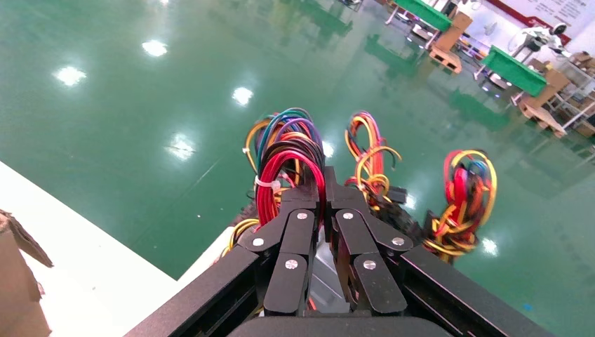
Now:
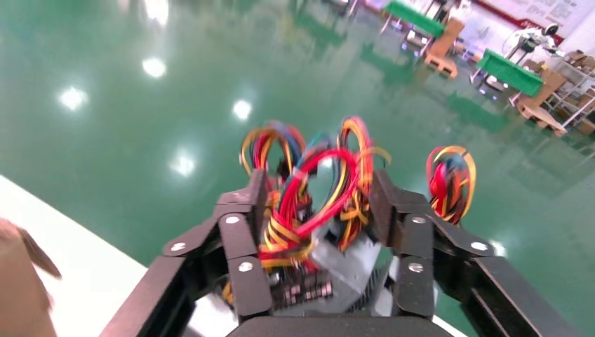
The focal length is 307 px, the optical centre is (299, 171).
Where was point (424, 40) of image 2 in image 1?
[430, 33]
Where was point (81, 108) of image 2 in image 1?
[80, 89]
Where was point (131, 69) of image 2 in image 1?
[131, 51]
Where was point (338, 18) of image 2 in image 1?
[344, 6]
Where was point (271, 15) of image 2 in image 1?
[276, 0]
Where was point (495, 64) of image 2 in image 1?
[500, 62]
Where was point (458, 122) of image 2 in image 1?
[459, 119]
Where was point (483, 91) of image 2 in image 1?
[486, 89]
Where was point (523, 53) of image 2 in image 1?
[529, 52]
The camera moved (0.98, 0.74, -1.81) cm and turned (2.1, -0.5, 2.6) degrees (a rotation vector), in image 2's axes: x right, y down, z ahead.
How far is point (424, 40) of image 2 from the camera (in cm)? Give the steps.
In image 1: (430, 33)
Lens distortion: small
Without the rotation = (430, 33) rotated by (-2.1, 0.5, -2.6) degrees = (425, 40)
Shift in x = 425 − 424 = 1 px, too small to triangulate
Depth ≈ 453.8 cm
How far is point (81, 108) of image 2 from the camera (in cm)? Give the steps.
In image 1: (80, 89)
Lens distortion: small
Without the rotation = (80, 89) rotated by (-2.1, 0.5, -2.6) degrees = (83, 111)
Shift in y = 111 − 108 = 3 px, too small to triangulate
Depth ≈ 159.1 cm
